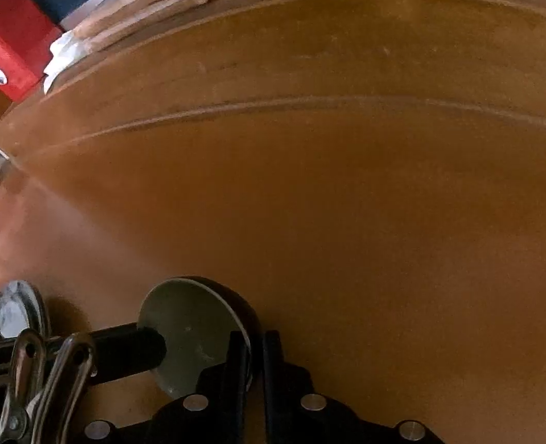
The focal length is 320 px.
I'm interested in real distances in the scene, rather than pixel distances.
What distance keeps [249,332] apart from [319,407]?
0.042 m

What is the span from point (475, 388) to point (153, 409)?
162 mm

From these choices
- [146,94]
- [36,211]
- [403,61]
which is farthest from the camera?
[36,211]

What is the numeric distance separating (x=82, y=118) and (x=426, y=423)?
40.7 cm

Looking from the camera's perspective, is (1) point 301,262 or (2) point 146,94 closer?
(1) point 301,262

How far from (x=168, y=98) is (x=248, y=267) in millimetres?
177

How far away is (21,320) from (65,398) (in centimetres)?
21.3

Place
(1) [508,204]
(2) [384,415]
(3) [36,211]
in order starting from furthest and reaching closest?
(3) [36,211]
(1) [508,204]
(2) [384,415]

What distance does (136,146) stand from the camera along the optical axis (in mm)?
279

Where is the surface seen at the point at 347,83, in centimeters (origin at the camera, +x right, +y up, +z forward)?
(5.0, 9.4, 19.7)

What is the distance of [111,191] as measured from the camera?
25.7 cm

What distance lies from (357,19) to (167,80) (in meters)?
0.158

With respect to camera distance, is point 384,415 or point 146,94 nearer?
point 384,415

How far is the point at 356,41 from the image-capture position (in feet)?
0.546

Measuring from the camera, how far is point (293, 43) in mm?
182

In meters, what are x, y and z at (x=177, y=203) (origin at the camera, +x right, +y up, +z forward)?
(-0.067, 0.014, 0.217)

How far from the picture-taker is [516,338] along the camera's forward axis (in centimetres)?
10.5

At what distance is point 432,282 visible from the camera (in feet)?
0.438

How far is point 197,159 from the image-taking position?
0.766 feet

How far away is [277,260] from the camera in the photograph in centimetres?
16.7

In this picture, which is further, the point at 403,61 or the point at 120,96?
the point at 120,96

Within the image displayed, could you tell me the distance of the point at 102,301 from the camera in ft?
0.640

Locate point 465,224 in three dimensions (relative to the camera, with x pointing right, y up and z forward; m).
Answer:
(0.099, 0.001, 0.142)
